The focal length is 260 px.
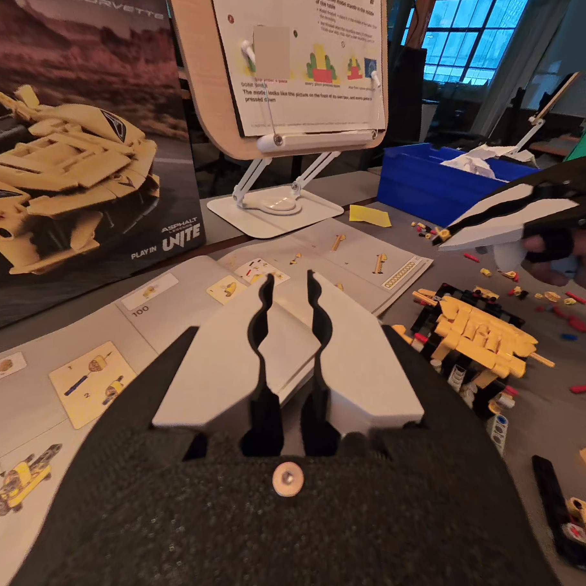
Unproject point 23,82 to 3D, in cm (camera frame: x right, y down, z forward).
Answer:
(-18.5, -14.4, 18.3)

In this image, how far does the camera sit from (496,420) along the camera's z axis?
0.163 m

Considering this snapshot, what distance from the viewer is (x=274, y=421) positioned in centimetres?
18.7

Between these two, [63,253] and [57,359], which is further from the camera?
[63,253]

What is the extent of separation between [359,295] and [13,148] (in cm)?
32.5

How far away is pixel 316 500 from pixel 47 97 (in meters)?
0.298

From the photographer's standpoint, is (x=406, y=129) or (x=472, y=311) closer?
(x=472, y=311)

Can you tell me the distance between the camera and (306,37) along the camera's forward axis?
322mm

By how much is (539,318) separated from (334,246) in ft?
0.897

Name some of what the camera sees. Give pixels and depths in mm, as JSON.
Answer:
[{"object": "blue bin", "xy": [436, 190], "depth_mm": 484}]

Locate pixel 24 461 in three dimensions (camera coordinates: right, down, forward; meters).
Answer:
(-0.161, 0.102, 0.154)

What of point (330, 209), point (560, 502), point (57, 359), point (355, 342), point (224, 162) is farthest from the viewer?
point (224, 162)

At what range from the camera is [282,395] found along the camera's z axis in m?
0.181

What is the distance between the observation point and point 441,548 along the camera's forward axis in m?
0.040

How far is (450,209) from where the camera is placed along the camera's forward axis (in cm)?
48.3

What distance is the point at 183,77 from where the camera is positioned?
49.50 inches

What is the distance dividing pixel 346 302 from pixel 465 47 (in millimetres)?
7428

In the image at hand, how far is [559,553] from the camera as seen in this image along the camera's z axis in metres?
0.145
